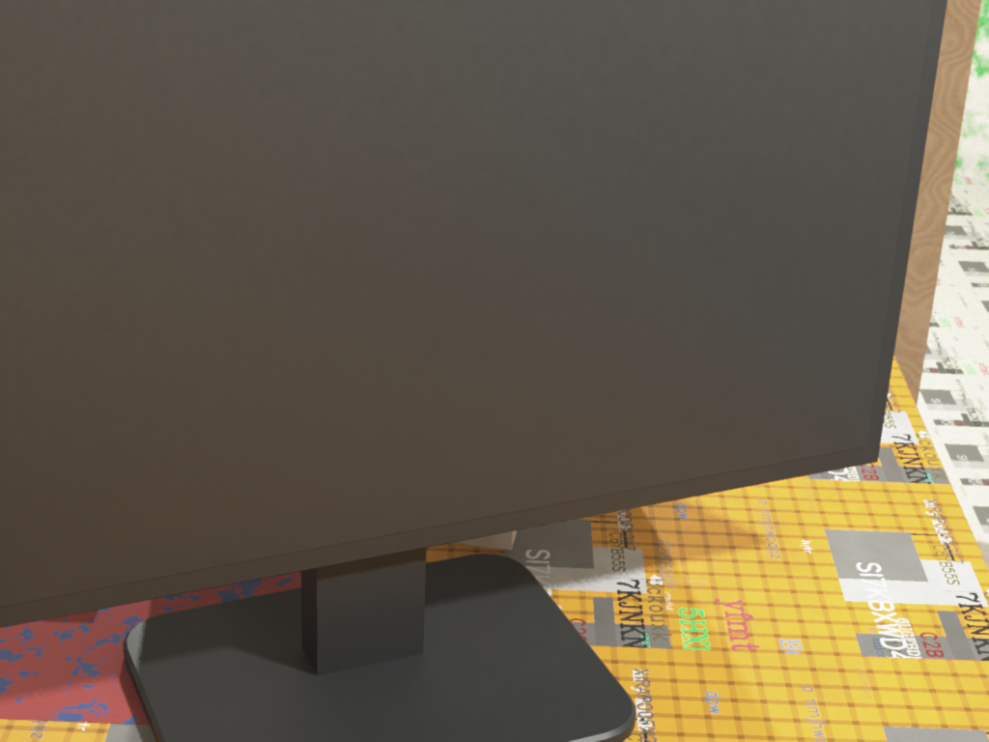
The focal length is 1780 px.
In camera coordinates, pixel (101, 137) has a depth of 27.4 inches.
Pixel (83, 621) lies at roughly 35.9 inches from the camera.
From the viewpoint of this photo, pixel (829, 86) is 32.4 inches away.
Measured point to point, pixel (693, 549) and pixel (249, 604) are 10.0 inches apart.
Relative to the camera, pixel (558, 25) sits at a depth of 29.7 inches.
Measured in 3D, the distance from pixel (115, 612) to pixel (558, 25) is 15.4 inches.
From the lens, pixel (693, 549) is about 39.4 inches away.
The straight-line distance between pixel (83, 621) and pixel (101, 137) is 12.4 inches.
